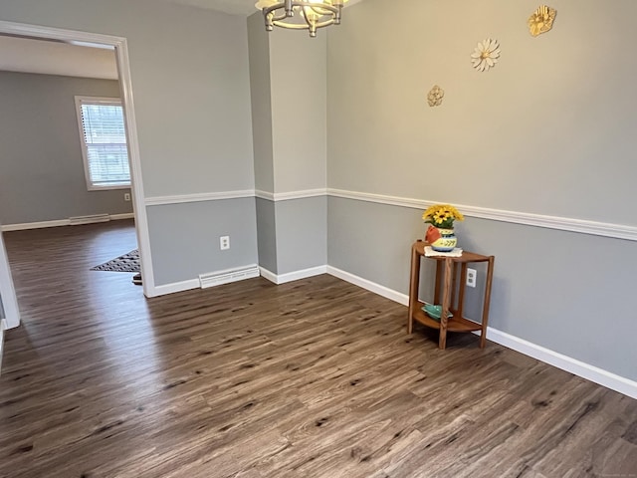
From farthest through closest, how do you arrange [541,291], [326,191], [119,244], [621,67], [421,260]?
[119,244], [326,191], [421,260], [541,291], [621,67]

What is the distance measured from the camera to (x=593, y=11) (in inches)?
74.5

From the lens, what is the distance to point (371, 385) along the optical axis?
7.05ft

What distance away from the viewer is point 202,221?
3576mm

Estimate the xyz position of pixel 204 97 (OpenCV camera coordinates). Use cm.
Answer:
(-97, -120, 335)

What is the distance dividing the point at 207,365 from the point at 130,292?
1631 millimetres

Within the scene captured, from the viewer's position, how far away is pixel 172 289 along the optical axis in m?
3.53

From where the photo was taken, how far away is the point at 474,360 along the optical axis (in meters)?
2.37

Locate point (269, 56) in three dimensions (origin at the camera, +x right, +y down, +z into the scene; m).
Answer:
(-0.40, -1.50, 3.23)

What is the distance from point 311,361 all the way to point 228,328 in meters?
0.77

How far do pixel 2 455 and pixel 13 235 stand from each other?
528 cm

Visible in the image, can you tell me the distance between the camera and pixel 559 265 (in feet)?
7.24

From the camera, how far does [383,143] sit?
313cm

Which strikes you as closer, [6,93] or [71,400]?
[71,400]

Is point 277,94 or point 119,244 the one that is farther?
point 119,244

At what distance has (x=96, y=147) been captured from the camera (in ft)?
22.2

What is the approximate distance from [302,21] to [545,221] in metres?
2.46

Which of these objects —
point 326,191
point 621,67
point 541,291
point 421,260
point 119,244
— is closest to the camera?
point 621,67

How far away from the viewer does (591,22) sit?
1906mm

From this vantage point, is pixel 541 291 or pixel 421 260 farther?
pixel 421 260

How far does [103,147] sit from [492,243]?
6679mm

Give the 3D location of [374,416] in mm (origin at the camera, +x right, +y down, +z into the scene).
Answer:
(271, 857, 1905)

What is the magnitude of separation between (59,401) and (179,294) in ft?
4.94
